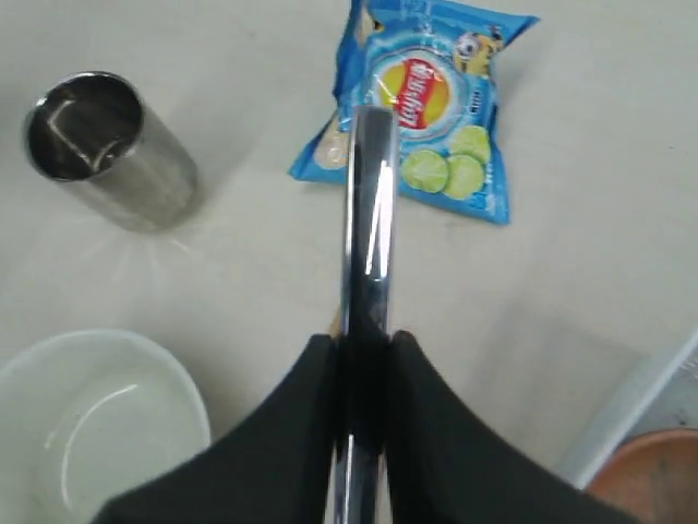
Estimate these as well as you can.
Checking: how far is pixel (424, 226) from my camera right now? approximately 32.9 cm
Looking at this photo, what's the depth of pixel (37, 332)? approximately 33.2 cm
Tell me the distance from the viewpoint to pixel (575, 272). approximately 31.0 cm
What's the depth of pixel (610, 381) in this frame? approximately 28.8 cm
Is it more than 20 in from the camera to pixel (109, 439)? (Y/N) N
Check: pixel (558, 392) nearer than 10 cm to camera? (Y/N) N
